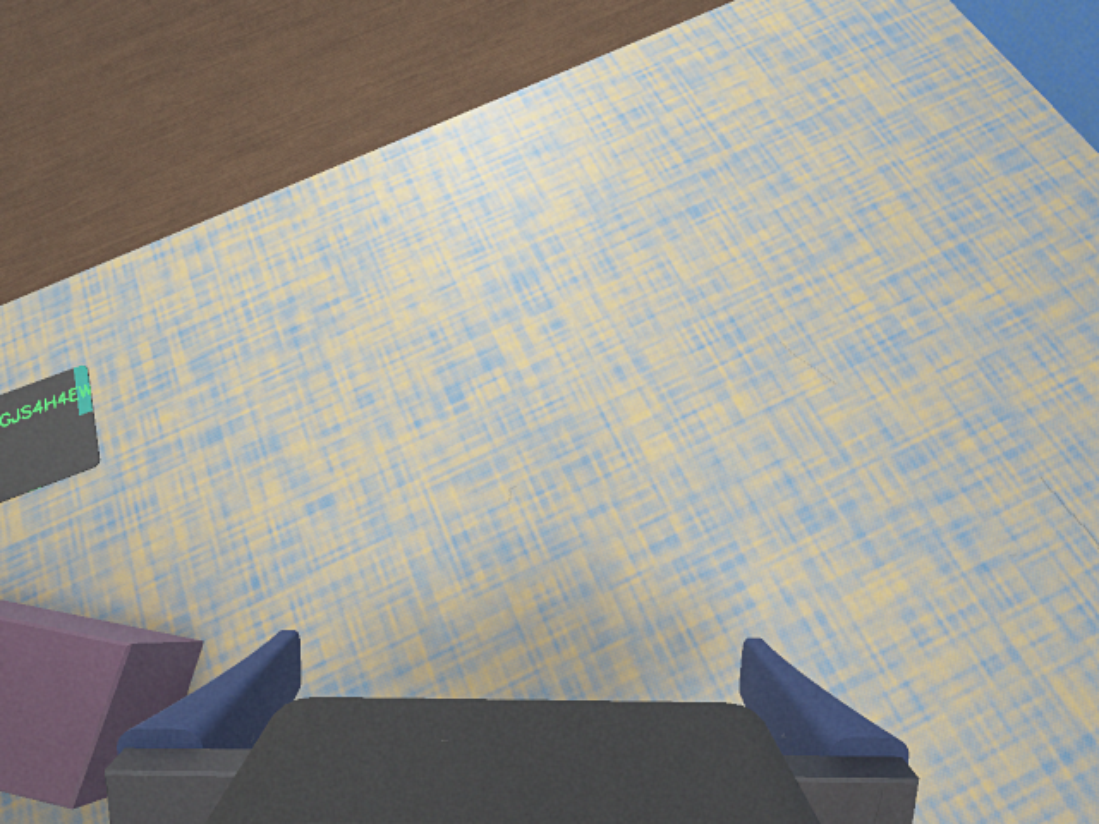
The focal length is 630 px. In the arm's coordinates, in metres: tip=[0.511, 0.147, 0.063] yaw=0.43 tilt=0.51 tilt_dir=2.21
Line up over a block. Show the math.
Block: pixel (78, 697)
Where the gripper would land: (552, 649)
Offset right in the image ≈ -0.156 m
Offset up in the image ≈ -0.018 m
Image right, in the arm's axes = (cos(yaw), sin(yaw)) = (cos(0.43), sin(0.43)) = (0.909, 0.417)
Image up, in the arm's axes = (-sin(yaw), cos(yaw)) = (-0.417, 0.909)
Move = offset right × image right + offset up × image up = -0.156 × (0.909, 0.417) + (-0.018) × (-0.417, 0.909) = (-0.134, -0.081) m
New position = tip + move = (0.511, 0.147) + (-0.134, -0.081) = (0.377, 0.066) m
Length of the move = √((-0.134)² + (-0.081)²) = 0.157 m
Lined up before moving (within 0.02 m)? 0.157 ≥ 0.02, so no
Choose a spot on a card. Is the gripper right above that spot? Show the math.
Card: pixel (47, 433)
Where the gripper would land: (552, 649)
Offset right in the image ≈ -0.236 m
Offset up in the image ≈ 0.088 m
Image right, in the arm's axes = (cos(yaw), sin(yaw)) = (cos(0.43), sin(0.43)) = (0.909, 0.417)
Image up, in the arm's axes = (-sin(yaw), cos(yaw)) = (-0.417, 0.909)
Move = offset right × image right + offset up × image up = -0.236 × (0.909, 0.417) + 0.088 × (-0.417, 0.909) = (-0.251, -0.018) m
New position = tip + move = (0.511, 0.147) + (-0.251, -0.018) = (0.260, 0.129) m
Length of the move = √((-0.251)² + (-0.018)²) = 0.252 m
Lined up (within 0.02 m)? 0.252 ≥ 0.02, so no
